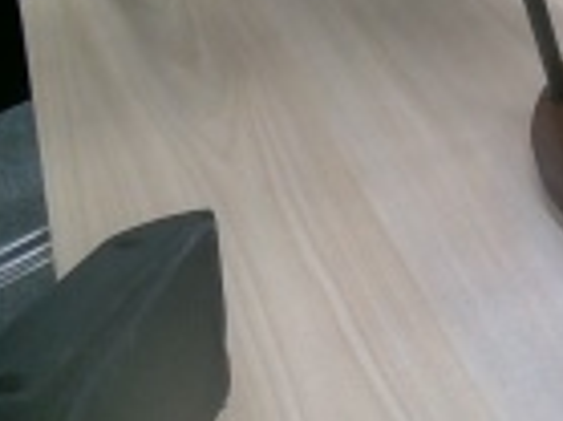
Query: What distance is the spot at pixel <87, 139> from the camera at?
Result: 39.6 cm
Query: which one closer to camera, the spot at pixel <184, 135> or the spot at pixel <556, 338>?
Result: the spot at pixel <556, 338>
Query: what is distance of the spot at pixel <253, 87> to the camera
Result: 37.7 cm
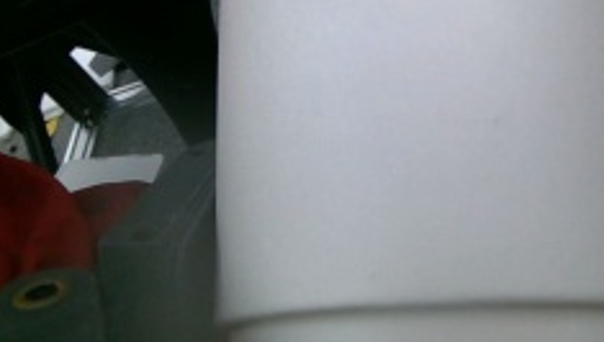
Query: What distance is the spot at pixel <188, 245> from the camera at?
Result: 6.9 cm
Query: which one closer to camera, the spot at pixel <160, 117> or the spot at pixel <104, 196>?
Result: the spot at pixel <104, 196>
Query: what is distance of the spot at pixel <176, 307> to the camera
Result: 6.8 cm
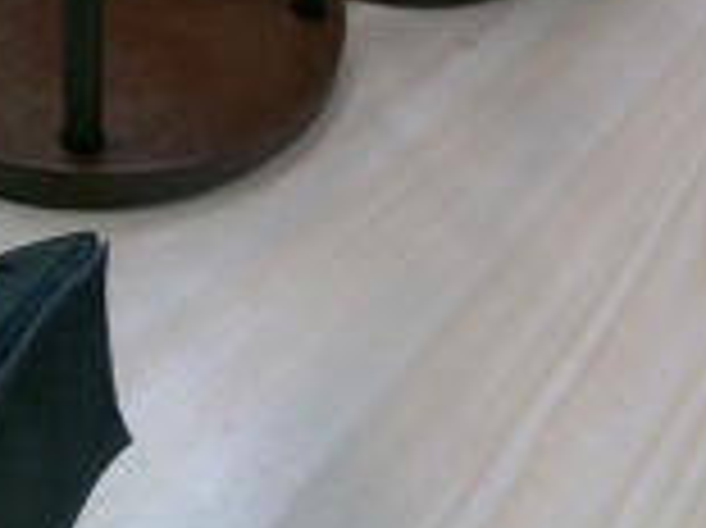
Query: What distance is the spot at pixel <261, 234> from the camera at?
Result: 19.8 cm
Query: which one closer to camera, the spot at pixel <694, 393> or the spot at pixel <193, 475>?
Result: the spot at pixel <193, 475>
Query: what is distance of the spot at pixel <535, 512> to the camera
Result: 17.3 cm
